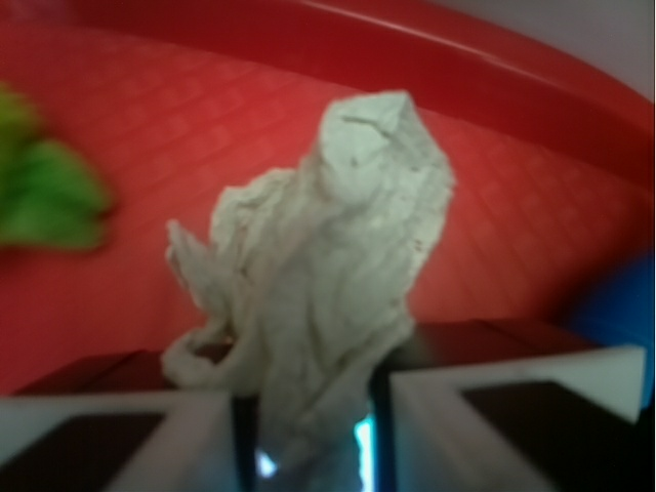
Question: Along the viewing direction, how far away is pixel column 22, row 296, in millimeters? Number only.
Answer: 78

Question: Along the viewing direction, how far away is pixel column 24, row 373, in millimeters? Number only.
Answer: 75

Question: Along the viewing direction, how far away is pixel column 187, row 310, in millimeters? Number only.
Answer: 81

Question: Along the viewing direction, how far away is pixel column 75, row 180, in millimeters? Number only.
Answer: 81

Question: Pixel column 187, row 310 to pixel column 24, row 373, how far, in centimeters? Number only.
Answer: 4.3

